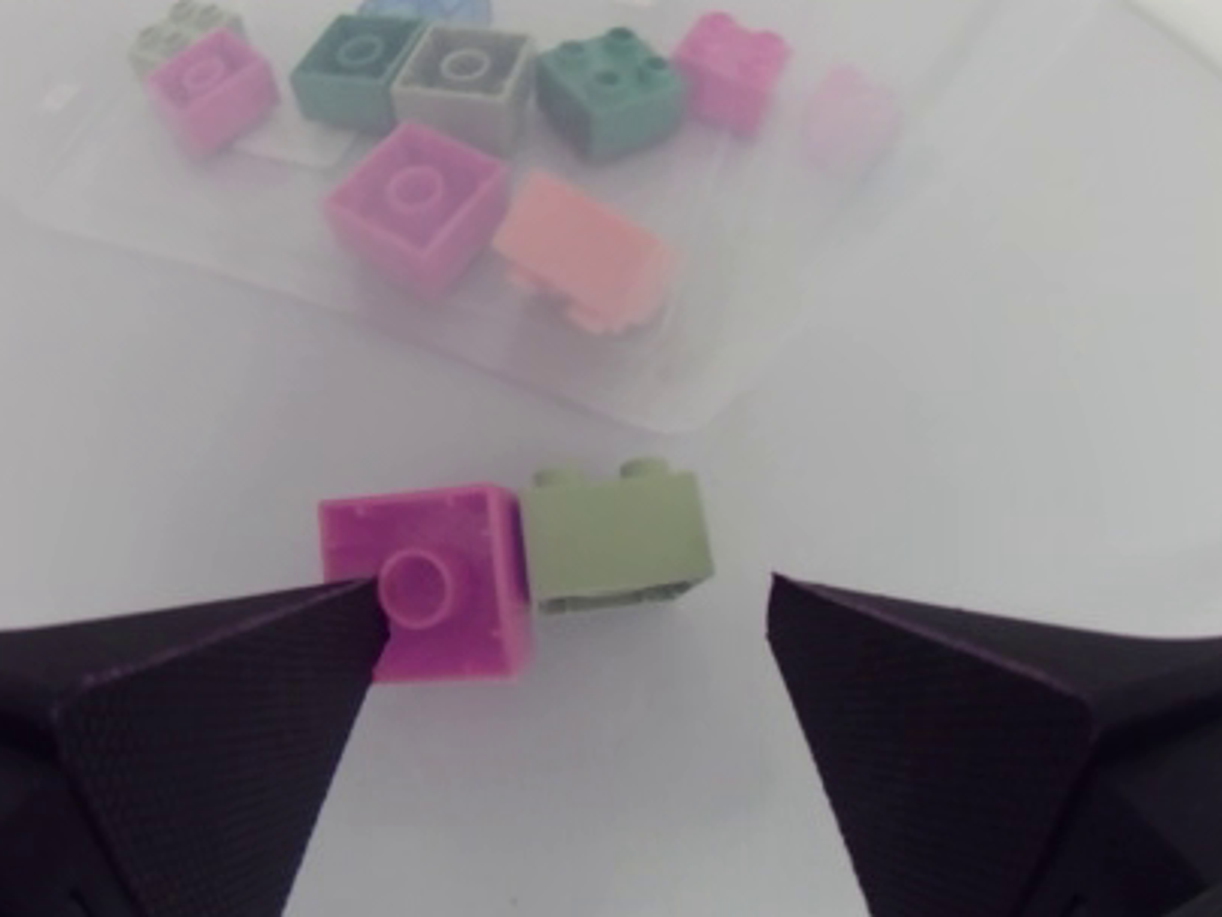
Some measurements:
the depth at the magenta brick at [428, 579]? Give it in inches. approx. 4 inches
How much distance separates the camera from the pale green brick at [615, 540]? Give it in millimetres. approx. 99 millimetres
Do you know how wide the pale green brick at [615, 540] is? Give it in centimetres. approx. 2 centimetres
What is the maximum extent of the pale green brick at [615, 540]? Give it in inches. approx. 1 inch
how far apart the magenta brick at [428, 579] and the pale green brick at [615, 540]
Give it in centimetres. approx. 3 centimetres
